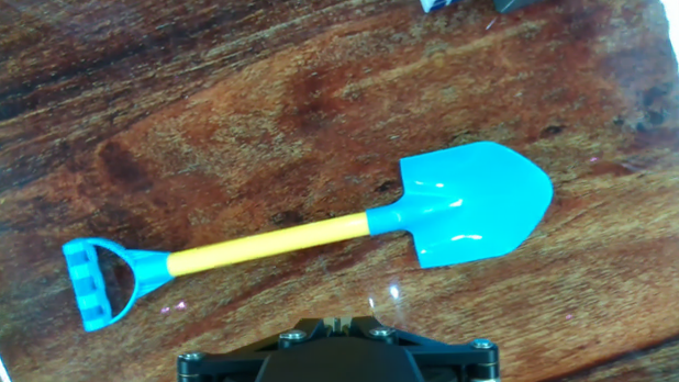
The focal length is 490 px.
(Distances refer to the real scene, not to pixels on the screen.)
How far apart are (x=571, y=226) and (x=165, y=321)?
0.37 metres

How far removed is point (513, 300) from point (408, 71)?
0.22m

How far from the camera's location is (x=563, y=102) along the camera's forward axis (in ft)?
1.41

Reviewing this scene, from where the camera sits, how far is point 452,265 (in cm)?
44.0

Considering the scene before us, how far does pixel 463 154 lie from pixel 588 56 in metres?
0.14

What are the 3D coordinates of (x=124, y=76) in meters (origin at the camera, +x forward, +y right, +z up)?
(0.434, -0.186, 0.099)

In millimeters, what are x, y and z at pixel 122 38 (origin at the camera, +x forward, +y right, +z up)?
(432, -187, 131)

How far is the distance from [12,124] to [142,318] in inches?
8.07

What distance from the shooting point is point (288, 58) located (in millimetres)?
431

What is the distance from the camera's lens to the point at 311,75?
1.416 ft

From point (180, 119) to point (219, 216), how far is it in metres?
0.09

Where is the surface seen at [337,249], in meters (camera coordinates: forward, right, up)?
(0.440, -0.001, -0.052)

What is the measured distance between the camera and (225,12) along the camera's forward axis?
0.43 meters

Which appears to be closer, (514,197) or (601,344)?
(514,197)

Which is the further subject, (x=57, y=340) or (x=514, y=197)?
(x=57, y=340)

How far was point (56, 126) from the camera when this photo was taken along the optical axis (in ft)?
1.44

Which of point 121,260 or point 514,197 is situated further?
point 121,260

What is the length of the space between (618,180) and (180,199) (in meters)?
0.38

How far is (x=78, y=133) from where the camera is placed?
437 mm

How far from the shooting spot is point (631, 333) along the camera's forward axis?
0.44 meters

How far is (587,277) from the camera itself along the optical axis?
43.7cm
